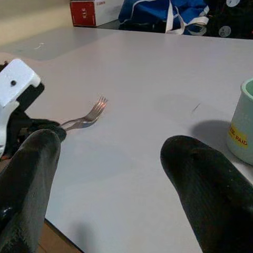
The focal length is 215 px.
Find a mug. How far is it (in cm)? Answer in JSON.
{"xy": [251, 122], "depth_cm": 21.5}
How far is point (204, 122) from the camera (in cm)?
30.5
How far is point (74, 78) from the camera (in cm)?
48.2
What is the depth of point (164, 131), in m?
0.299
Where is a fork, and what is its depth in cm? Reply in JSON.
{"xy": [87, 117], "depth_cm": 34.6}
